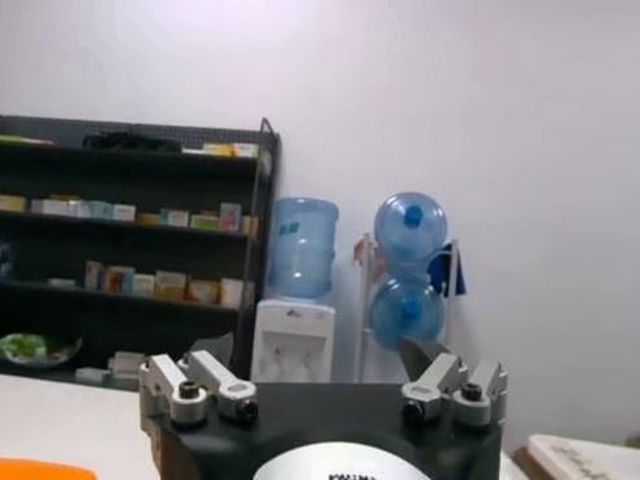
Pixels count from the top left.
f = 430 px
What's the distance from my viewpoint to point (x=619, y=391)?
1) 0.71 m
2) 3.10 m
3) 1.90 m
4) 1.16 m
3)
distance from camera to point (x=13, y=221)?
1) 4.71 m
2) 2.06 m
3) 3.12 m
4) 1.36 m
2)
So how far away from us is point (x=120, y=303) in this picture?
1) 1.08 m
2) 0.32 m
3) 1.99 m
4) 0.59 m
3)
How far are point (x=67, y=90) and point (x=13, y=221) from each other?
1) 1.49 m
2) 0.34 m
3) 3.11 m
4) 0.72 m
4)
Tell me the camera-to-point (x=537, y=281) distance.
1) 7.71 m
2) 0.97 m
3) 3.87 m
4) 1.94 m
4)
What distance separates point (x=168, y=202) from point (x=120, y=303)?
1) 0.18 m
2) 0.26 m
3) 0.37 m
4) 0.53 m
4)
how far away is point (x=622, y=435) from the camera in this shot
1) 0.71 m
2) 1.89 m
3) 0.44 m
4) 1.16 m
2)
